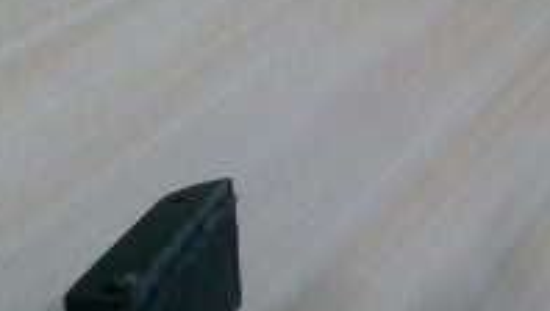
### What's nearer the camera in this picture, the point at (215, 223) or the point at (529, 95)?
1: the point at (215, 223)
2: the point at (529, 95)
1

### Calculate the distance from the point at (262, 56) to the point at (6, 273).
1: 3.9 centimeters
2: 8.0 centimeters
2

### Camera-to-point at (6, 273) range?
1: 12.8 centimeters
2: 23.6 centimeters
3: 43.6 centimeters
1

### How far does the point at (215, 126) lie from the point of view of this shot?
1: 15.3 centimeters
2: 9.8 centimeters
1

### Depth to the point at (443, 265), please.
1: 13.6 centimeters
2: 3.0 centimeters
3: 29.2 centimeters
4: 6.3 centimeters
1

